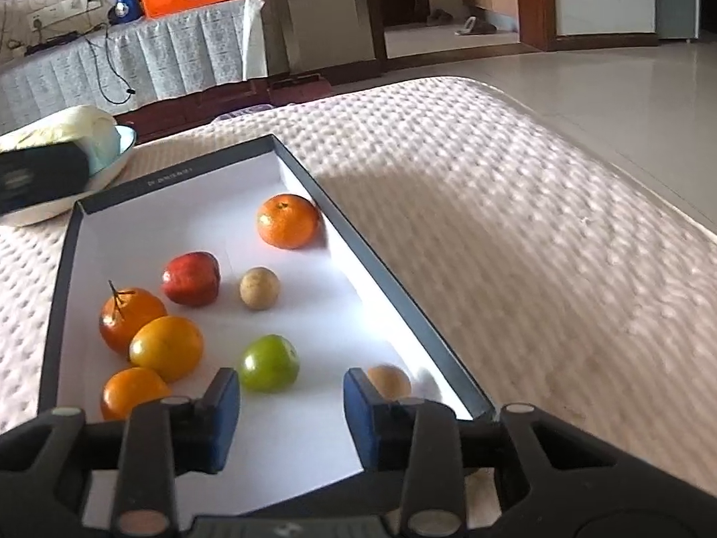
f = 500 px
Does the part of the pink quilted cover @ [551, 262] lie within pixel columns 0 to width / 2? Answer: no
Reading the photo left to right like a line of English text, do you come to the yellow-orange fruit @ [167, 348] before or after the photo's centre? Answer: before
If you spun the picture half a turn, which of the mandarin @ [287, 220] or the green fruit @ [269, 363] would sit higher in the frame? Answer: the green fruit
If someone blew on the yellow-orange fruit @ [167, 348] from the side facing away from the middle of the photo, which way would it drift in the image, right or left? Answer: right
